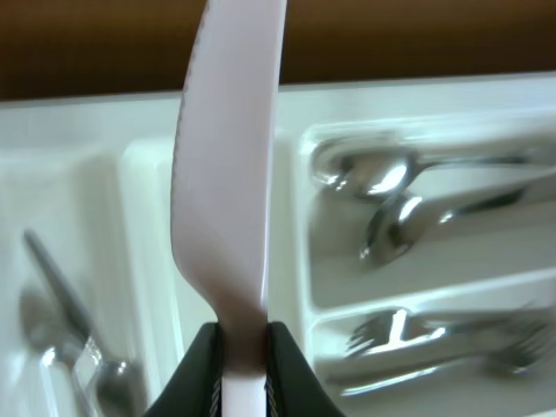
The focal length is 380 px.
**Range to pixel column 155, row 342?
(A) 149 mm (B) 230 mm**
B

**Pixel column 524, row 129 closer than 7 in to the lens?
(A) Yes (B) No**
B

